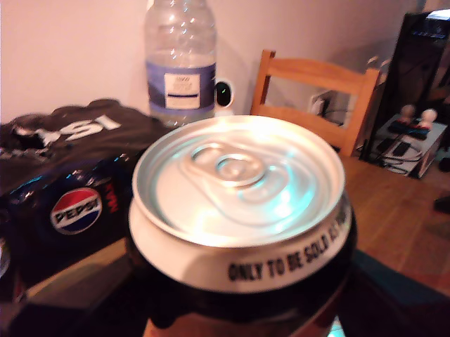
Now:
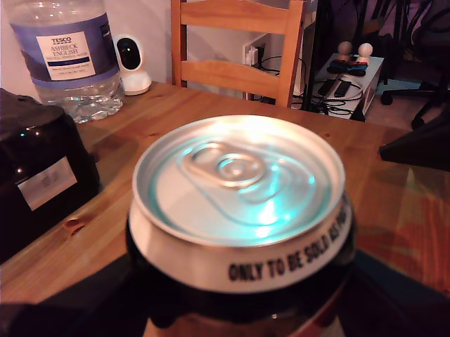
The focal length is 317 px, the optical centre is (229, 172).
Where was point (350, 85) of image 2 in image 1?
[409, 147]
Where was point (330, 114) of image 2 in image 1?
[387, 169]
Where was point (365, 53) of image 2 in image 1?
[428, 118]
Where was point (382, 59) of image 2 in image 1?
[444, 126]
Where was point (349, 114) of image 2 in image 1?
[405, 173]
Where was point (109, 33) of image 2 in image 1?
[214, 77]
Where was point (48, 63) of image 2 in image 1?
[168, 95]
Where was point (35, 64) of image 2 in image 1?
[156, 94]
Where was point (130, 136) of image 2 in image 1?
hidden
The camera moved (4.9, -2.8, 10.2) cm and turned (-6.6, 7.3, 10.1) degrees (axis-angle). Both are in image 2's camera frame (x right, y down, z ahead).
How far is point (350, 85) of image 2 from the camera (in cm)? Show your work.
Same point in image 1: (409, 147)
Lens distortion: small
Corrected for the turn = (409, 147) rotated by (6.6, -7.3, -10.1) degrees = (352, 86)
Parallax in x = 352 − 350 = 2 px, too small to triangulate
Estimated depth ≈ 152.5 cm
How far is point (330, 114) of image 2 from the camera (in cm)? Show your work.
Same point in image 1: (387, 169)
Lens distortion: small
Corrected for the turn = (387, 169) rotated by (6.6, -7.3, -10.1) degrees = (335, 110)
Parallax in x = 335 − 330 = 5 px, too small to triangulate
Estimated depth ≈ 132.1 cm
